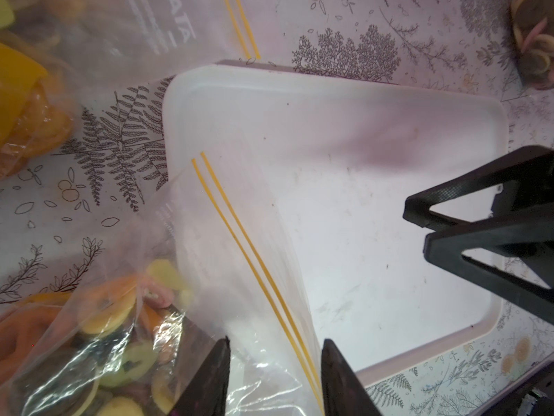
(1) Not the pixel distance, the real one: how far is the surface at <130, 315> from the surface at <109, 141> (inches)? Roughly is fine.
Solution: 4 in
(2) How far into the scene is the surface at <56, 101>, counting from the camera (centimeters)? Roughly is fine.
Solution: 13 cm
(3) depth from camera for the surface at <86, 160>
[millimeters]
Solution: 152 mm
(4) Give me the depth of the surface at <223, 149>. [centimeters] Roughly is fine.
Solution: 18 cm
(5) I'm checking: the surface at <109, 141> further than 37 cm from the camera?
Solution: no
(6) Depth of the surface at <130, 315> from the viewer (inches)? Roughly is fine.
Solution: 5 in
